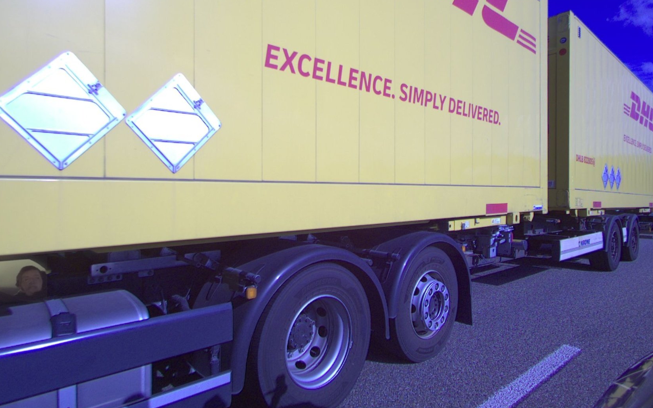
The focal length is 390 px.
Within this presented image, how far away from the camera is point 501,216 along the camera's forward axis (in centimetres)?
440

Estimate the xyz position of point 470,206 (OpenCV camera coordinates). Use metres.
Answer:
(1.37, 0.02, 3.77)

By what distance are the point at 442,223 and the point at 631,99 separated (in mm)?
7144

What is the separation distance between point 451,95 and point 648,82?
9.00 metres

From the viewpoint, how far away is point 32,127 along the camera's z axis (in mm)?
1471

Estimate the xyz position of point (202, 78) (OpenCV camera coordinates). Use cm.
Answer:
(-63, -61, 195)

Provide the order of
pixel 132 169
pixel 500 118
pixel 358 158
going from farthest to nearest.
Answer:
pixel 500 118 → pixel 358 158 → pixel 132 169

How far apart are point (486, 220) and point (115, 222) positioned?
11.8 ft

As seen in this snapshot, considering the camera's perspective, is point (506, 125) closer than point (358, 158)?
No

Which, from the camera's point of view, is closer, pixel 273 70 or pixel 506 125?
pixel 273 70

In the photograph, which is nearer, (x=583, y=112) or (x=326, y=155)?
(x=326, y=155)

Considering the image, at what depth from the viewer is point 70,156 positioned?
5.07 ft

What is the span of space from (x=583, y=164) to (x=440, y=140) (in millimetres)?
3973

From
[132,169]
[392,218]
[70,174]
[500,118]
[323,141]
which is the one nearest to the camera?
[70,174]

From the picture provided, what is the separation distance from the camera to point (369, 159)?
2.82 m

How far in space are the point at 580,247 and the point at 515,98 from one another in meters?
3.23

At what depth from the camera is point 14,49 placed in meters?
1.42

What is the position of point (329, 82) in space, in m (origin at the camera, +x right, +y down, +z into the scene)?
(0.02, -0.77, 2.53)

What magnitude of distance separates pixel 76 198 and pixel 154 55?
2.35 feet

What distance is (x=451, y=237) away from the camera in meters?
4.93

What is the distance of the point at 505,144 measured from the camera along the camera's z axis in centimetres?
428

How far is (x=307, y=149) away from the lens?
2421mm

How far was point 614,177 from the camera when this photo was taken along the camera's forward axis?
24.4ft
